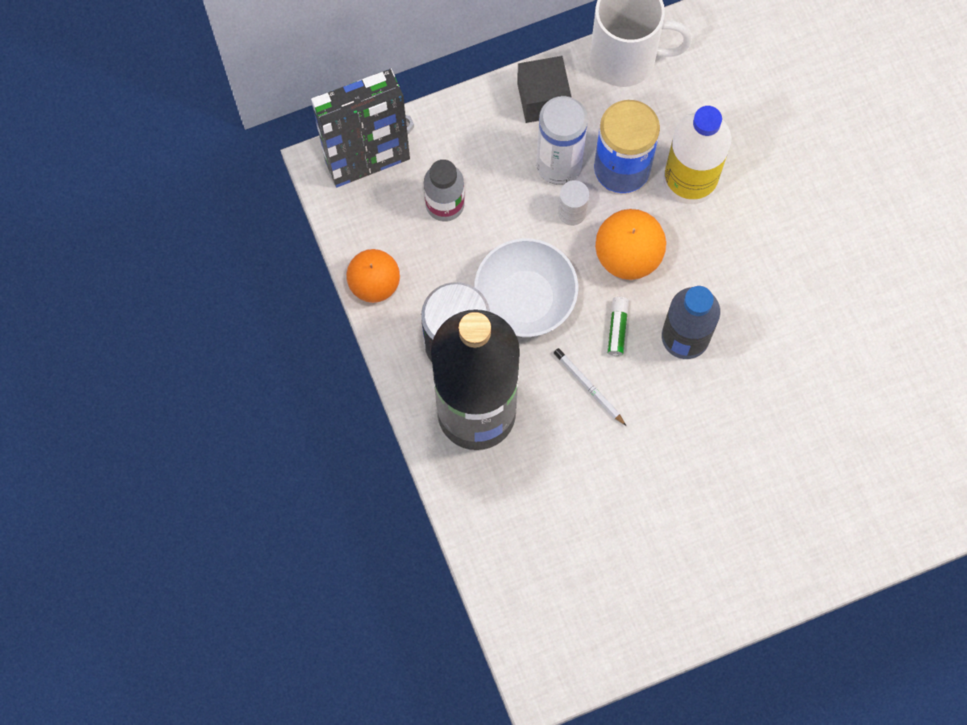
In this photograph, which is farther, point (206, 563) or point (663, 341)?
point (206, 563)

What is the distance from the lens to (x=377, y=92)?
1.88 m

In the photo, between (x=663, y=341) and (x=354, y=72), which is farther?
(x=354, y=72)

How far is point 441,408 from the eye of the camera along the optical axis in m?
1.85

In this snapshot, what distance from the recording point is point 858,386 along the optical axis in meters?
1.96

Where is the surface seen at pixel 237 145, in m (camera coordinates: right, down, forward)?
(-0.386, -0.340, 2.740)

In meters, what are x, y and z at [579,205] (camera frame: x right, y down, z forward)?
(0.108, -0.176, 1.965)

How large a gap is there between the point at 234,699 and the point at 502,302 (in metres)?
0.84

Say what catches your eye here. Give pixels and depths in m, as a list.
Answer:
- can (561,139): 1.907 m

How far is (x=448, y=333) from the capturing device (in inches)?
67.14

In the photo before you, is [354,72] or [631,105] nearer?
[631,105]

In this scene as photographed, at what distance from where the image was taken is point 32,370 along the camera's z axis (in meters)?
2.64

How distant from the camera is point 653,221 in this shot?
195.2 centimetres

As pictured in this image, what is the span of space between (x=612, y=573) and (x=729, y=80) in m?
0.61

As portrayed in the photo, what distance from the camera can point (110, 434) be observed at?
102.67 inches

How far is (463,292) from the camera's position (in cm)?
187.9

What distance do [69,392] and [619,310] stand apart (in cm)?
102.1

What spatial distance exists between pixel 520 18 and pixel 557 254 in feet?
2.95
